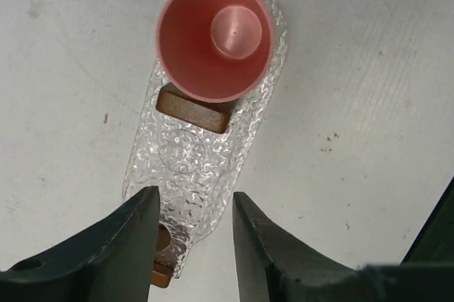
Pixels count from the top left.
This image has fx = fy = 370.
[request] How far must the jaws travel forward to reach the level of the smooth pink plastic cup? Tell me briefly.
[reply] Something like 21.8 cm.
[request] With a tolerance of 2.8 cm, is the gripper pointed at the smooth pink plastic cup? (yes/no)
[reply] no
